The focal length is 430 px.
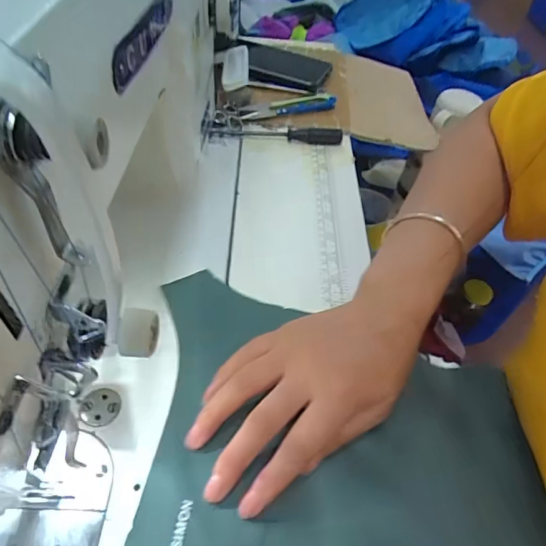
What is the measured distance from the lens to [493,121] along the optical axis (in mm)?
346

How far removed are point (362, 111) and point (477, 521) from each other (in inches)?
18.32

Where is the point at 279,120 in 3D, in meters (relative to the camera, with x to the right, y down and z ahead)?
(0.008, -0.176, 0.500)

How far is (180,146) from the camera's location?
0.394m

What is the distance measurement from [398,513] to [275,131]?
0.388m

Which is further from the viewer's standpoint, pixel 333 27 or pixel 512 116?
pixel 333 27

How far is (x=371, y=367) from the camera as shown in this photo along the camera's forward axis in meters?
0.257

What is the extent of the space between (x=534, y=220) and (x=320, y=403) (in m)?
0.210

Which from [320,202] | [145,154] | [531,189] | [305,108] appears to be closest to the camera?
[531,189]

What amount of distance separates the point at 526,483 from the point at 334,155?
345mm

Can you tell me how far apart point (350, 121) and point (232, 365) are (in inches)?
14.46

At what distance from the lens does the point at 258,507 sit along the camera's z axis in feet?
0.782

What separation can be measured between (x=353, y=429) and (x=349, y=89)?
18.19 inches

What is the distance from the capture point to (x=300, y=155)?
1.549 ft

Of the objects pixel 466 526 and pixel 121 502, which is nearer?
pixel 121 502

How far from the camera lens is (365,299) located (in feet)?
0.997

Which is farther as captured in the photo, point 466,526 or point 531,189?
point 531,189

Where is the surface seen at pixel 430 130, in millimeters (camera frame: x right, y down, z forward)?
(207, -188, 569)

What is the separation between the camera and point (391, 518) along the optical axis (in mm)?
257

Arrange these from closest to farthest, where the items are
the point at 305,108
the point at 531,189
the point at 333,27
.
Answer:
the point at 531,189 → the point at 305,108 → the point at 333,27

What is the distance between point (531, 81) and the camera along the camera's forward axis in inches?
12.74

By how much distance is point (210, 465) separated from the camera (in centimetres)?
26.1

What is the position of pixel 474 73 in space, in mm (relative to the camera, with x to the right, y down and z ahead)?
(404, -399, 866)
